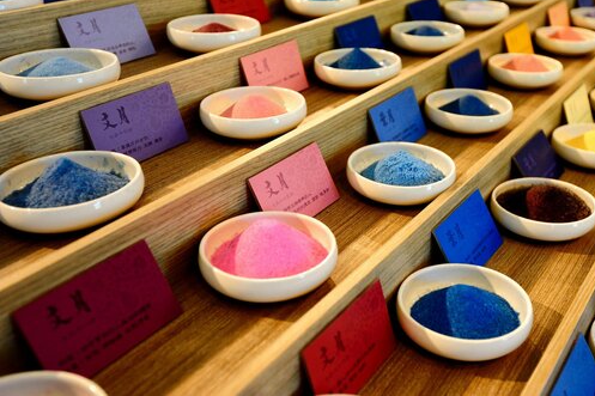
Question: Depth reading at the magenta label card near x=99, y=312? In centimeters, please. Say it as you would aloud.
Answer: fifty centimetres

Question: What distance is the white ceramic bowl near x=267, y=285 from the camera at? In centimeters, please. Say it as you would aloud.
Answer: fifty-three centimetres

Question: Estimate the true distance between the magenta label card near x=99, y=312 and the blue powder near x=466, y=312. In centimeters, please. Say it as you would aloud.
Answer: twenty-one centimetres

